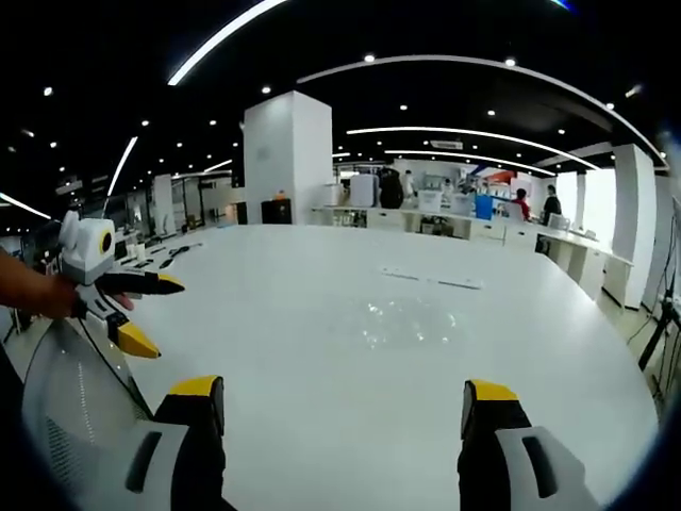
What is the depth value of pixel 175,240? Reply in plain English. 131.9 centimeters from the camera.
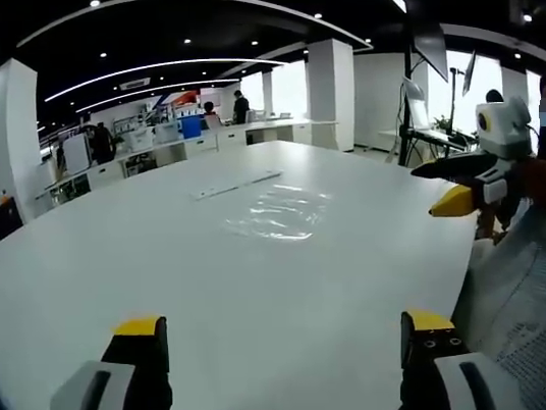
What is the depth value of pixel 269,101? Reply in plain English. 634.6 centimeters from the camera.
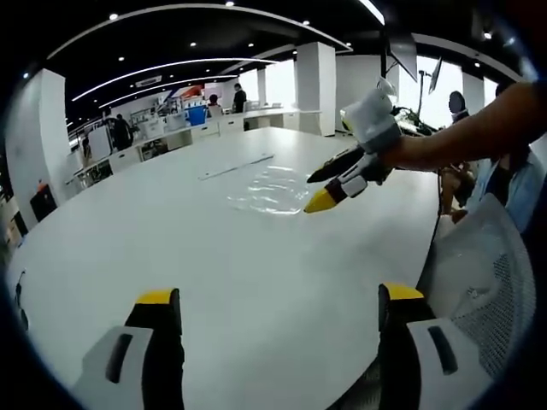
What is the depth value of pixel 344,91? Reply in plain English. 407.0 centimeters from the camera.
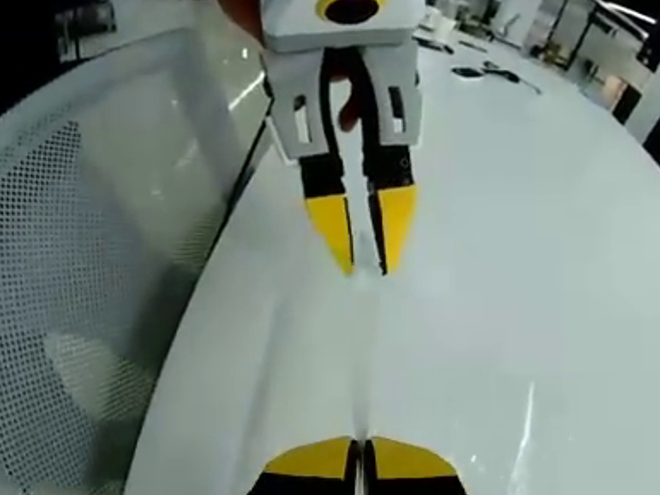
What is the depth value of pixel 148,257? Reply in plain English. 24.7 centimeters from the camera.
